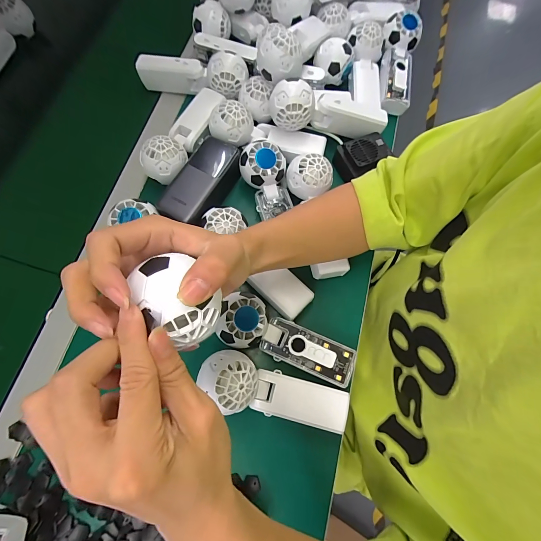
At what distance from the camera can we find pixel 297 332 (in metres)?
0.36

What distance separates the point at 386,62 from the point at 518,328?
19.00 inches

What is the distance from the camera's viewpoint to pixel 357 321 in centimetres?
39.2

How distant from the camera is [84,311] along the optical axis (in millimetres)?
167

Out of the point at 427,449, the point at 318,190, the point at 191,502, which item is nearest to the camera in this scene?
the point at 191,502

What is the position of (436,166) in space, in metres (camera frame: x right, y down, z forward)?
(0.159, -0.100, 0.286)

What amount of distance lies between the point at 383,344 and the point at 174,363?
28.7 cm

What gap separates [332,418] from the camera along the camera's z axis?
32.9cm

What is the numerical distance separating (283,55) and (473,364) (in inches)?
16.48

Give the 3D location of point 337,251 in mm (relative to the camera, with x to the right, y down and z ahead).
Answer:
(76, -22, 339)

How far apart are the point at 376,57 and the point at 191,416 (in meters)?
0.59

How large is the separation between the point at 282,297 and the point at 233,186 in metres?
0.19

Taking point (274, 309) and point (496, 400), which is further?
point (274, 309)

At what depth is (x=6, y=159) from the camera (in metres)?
0.58

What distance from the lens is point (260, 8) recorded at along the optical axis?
50.7cm

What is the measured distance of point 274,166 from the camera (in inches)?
15.65

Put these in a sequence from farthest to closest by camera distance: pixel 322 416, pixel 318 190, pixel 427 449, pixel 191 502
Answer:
pixel 318 190 → pixel 322 416 → pixel 427 449 → pixel 191 502

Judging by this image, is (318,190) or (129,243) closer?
(129,243)

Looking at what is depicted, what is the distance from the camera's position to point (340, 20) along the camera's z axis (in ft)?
1.60

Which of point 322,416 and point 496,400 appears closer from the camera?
point 496,400

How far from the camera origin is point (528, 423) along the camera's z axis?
17.5 cm

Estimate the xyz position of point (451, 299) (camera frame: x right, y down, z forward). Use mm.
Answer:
(152, 25, 251)

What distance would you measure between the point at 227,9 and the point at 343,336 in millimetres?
551
